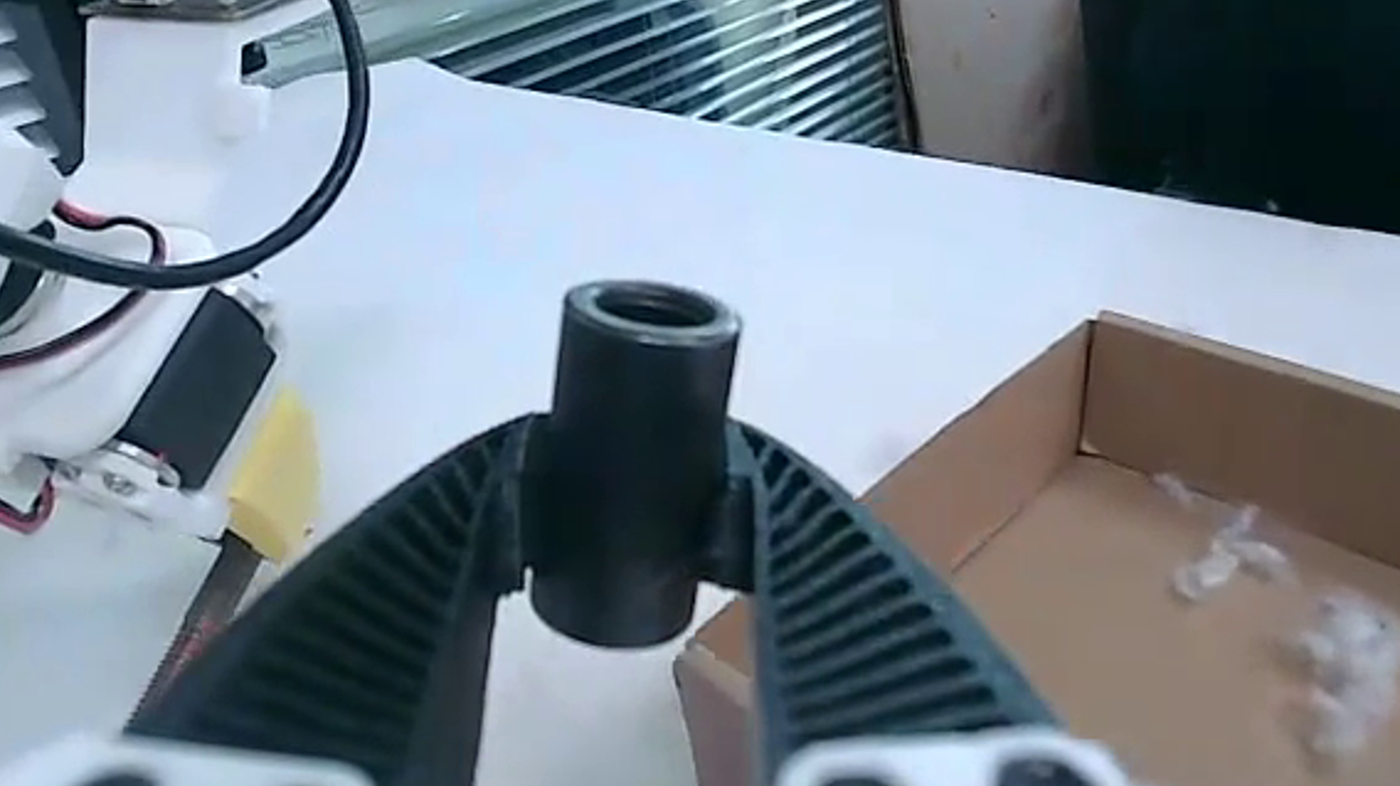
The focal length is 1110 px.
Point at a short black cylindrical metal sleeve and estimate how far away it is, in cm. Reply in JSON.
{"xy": [642, 375], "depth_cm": 10.4}
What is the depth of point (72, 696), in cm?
25.5
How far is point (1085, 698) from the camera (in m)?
0.22
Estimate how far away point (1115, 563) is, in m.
0.25
